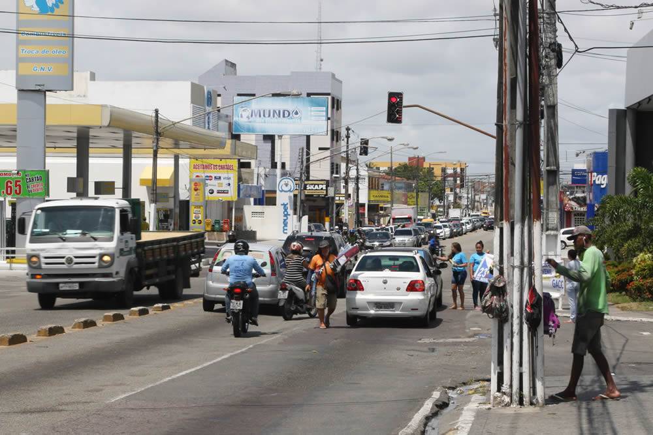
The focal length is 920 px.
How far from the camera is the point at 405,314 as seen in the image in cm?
1847

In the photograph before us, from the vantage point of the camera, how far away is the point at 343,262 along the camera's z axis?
1875 centimetres

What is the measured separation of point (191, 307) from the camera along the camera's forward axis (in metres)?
22.9

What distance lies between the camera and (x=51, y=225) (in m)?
20.9

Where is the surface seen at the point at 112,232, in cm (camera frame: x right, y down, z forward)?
(-489, 34, 2095)

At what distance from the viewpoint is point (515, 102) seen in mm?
9695

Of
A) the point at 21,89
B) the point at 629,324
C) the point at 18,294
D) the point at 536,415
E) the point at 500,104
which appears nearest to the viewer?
the point at 536,415

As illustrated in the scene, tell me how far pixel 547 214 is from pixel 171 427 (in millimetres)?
16123

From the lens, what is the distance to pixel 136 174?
67.7 m

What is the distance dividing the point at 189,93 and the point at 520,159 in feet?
224

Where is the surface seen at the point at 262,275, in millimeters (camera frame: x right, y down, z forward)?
(-1147, 1047, 16500)

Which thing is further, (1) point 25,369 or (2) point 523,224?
(1) point 25,369

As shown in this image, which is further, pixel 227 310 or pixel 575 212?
pixel 575 212

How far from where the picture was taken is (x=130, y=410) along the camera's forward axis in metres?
9.59

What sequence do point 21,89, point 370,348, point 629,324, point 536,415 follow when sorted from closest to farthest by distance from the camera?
point 536,415
point 370,348
point 629,324
point 21,89

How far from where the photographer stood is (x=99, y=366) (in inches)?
507

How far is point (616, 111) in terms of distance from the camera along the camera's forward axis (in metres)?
35.1

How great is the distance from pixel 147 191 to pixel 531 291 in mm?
59420

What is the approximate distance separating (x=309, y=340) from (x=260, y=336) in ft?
3.54

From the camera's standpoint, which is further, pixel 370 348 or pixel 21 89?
pixel 21 89

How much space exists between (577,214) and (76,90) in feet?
142

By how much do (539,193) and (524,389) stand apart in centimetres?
206

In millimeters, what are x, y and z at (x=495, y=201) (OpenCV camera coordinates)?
(1901, -184, 10312)
